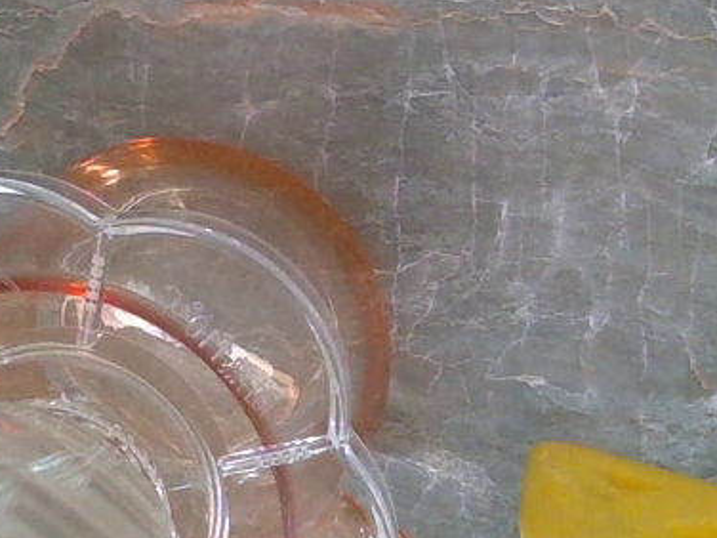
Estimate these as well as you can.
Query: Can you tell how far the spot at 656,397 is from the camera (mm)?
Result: Roughly 198mm from the viewpoint.
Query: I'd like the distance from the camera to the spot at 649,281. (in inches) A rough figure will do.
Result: Approximately 7in.
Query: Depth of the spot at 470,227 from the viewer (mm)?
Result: Somewhere near 189mm.
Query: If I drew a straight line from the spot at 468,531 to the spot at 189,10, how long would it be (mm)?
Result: I get 154mm.
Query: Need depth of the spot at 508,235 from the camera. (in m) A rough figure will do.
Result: Estimated at 0.19m.
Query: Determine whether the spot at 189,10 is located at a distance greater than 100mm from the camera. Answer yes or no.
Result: yes
